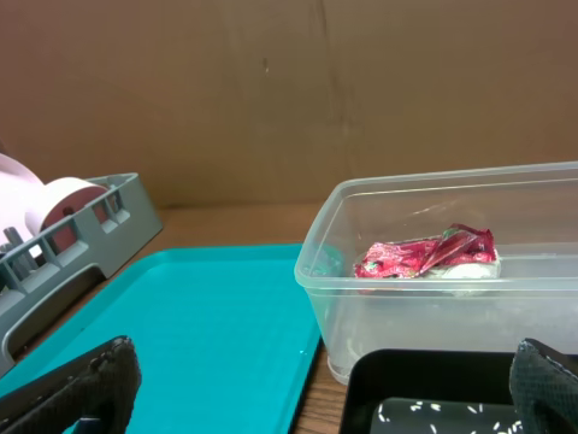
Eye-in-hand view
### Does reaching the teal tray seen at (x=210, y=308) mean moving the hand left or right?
Left.

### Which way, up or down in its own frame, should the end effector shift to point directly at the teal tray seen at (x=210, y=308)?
Down.

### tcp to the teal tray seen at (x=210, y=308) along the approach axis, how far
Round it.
28 cm.

